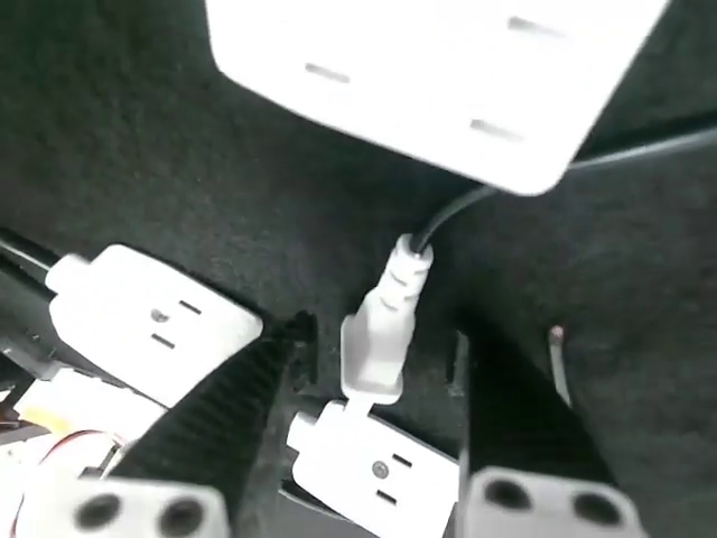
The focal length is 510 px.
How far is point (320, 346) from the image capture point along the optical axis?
14.9 centimetres

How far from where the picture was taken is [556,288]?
0.104 meters

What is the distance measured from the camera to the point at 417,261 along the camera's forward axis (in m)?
0.101

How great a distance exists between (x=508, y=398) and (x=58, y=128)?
11.3 centimetres

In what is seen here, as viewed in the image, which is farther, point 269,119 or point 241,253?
point 241,253

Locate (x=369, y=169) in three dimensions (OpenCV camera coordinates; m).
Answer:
(0.003, -0.018, 0.097)

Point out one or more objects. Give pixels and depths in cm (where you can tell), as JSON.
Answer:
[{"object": "large white outlet block", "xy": [437, 79]}, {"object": "white two-prong plug", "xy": [372, 342]}, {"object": "small socket", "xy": [381, 460], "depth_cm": 16.5}]

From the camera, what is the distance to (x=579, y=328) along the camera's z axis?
0.364 ft

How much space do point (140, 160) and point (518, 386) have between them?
94mm

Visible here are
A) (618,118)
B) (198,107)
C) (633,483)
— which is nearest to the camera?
(618,118)

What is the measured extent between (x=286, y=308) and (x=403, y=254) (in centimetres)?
5.1

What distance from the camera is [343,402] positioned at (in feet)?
0.555

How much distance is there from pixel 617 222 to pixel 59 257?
152 millimetres

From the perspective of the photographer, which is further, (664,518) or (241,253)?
(664,518)

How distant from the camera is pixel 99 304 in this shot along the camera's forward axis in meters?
0.135

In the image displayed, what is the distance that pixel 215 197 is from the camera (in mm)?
116

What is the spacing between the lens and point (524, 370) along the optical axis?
0.345 ft

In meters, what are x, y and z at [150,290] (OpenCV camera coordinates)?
(-0.055, 0.008, 0.139)
